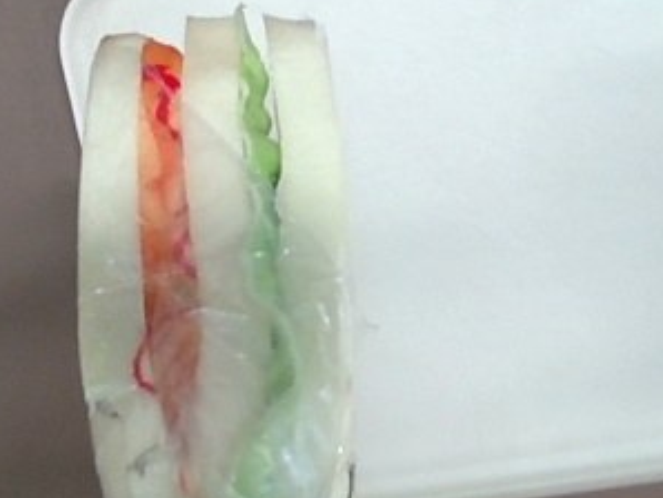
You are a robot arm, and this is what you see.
> Quick one: depth of the point at 486,212? (in meters) Just the number.
0.394
> Need depth of the point at 150,432 from the camera. (in meters) Just the number.
0.118
> What's the camera depth reading for the point at 381,110? (in meters) Just the number.
0.384
> Need depth of the point at 328,336 from the camera. (in meters) Just the number.
0.123
> How far back from the lens is the point at 575,487? (in meters) Just the number.
0.425
